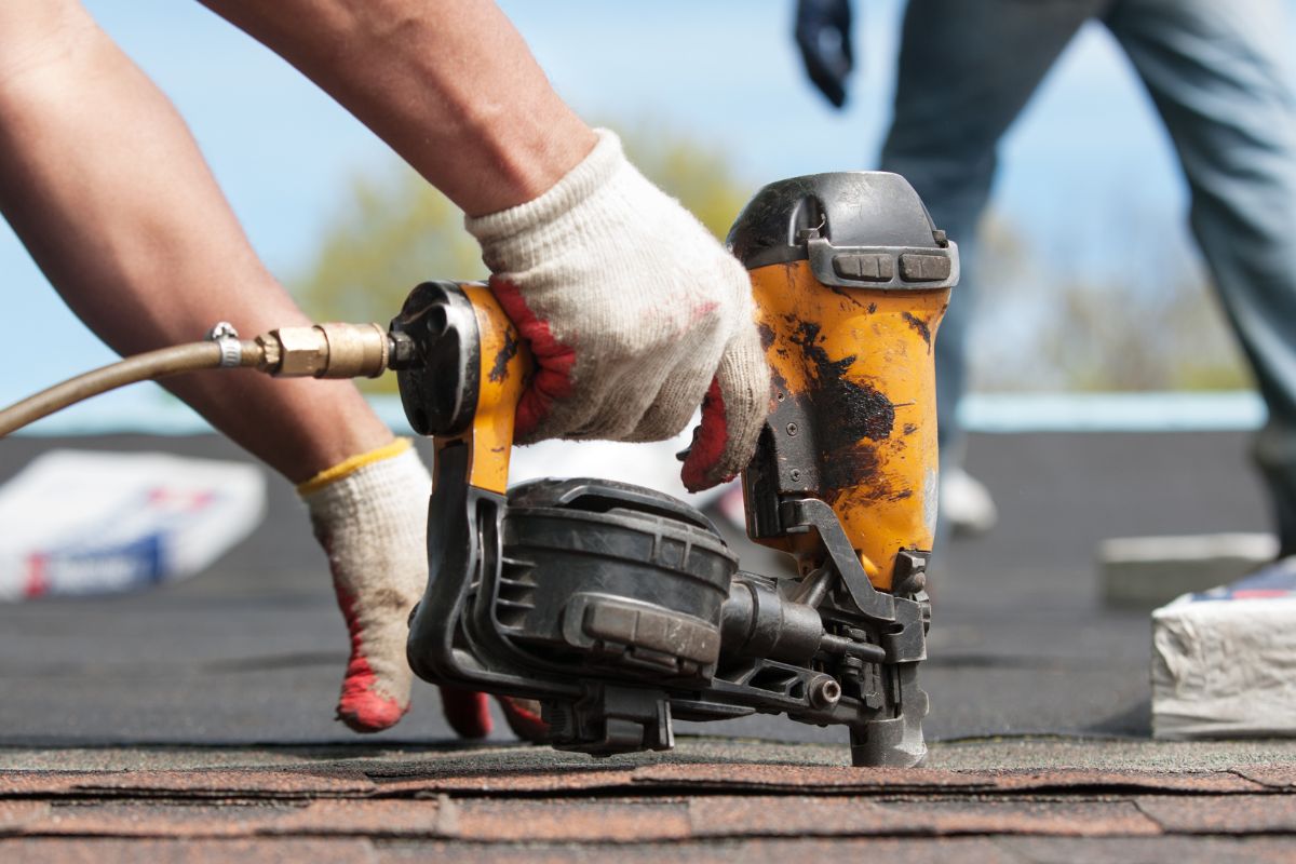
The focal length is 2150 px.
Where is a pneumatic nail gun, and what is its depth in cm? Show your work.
Location: (656, 556)
Edges: (433, 680), (957, 277)
Size in pixels = sqrt((957 - 433)**2 + (680 - 277)**2) = 661 px
Actual size ~ 30.0 cm
Distance = focal length * actual size / size in pixels = 2150 * 30.0 / 661 = 97.6 cm
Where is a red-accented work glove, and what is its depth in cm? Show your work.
Location: (629, 316)
Edges: (540, 197), (740, 469)
Size in pixels = sqrt((740 - 540)**2 + (469 - 197)**2) = 338 px
Actual size ~ 14.5 cm
Distance = focal length * actual size / size in pixels = 2150 * 14.5 / 338 = 92.2 cm
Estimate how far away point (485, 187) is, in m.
0.903
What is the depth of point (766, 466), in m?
1.014
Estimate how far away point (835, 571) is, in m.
1.011
